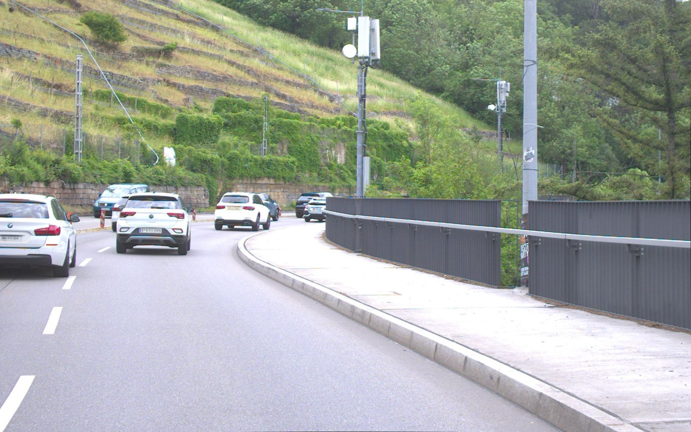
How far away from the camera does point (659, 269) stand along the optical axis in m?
13.1

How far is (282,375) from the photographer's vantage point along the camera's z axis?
10.7 m

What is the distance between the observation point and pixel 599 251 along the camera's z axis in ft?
48.5

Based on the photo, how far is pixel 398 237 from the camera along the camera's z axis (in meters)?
25.5

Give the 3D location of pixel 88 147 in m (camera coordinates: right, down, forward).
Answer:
(-14.15, -3.56, 68.49)

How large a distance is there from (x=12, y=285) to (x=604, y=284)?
9.62m

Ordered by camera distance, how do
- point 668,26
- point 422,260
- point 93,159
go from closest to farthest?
1. point 422,260
2. point 668,26
3. point 93,159

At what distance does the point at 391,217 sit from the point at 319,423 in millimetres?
17275

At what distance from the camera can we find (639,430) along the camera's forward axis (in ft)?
23.8

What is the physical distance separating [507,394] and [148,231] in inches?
838

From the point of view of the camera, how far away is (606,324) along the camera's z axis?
1309 cm

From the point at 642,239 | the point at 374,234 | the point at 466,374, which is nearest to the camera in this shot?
the point at 466,374

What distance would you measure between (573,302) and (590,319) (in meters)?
1.87

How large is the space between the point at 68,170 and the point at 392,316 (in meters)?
52.5

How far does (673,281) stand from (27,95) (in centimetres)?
6560

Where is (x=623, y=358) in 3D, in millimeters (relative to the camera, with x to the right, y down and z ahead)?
(2331, 1217, 10264)

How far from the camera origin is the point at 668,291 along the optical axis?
12920 mm

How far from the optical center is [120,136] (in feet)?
257

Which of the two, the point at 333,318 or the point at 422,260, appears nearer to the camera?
the point at 333,318

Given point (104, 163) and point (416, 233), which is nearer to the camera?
point (416, 233)

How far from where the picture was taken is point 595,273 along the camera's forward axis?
14.9m

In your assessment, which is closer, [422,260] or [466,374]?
[466,374]

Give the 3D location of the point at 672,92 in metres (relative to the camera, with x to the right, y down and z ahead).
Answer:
(8.19, -2.94, 30.66)
